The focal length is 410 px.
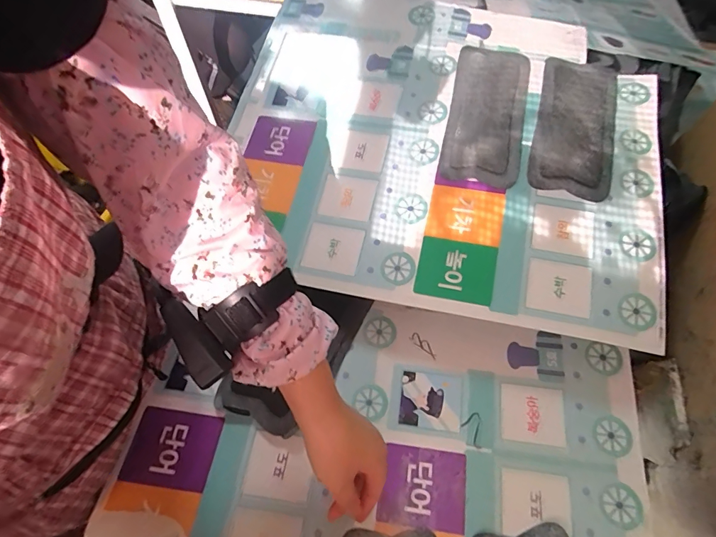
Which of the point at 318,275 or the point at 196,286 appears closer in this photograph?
the point at 196,286

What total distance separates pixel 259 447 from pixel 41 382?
0.27 m

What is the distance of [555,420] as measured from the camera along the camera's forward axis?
1.398 feet

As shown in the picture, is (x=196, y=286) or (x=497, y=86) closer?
(x=196, y=286)

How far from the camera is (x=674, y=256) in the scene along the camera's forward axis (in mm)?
480

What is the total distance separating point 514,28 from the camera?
62.3 centimetres

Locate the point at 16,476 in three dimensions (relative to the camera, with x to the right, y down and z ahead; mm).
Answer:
(-232, 142, 286)

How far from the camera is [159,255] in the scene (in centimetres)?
27.4

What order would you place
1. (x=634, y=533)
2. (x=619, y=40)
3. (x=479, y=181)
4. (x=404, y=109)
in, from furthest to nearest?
(x=619, y=40) > (x=404, y=109) > (x=479, y=181) > (x=634, y=533)

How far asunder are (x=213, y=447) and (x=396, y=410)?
0.20 meters

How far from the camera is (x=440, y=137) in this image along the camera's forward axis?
52.6 centimetres

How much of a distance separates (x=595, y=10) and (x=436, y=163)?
569 mm

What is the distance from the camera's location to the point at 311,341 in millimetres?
307

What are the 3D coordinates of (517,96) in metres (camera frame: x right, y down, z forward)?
(0.215, -0.231, 0.537)

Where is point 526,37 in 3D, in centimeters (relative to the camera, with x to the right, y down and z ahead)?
(26.3, -35.8, 62.2)

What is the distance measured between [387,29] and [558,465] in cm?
61.0

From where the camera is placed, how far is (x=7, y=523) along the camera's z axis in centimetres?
31.3

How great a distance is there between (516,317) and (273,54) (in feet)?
1.72

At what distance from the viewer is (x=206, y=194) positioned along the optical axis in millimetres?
274

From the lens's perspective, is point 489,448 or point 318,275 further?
point 318,275

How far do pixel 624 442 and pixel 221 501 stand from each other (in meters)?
0.41

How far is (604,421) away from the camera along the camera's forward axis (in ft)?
1.37

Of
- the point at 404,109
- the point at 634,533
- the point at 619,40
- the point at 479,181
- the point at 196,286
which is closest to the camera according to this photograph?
the point at 196,286
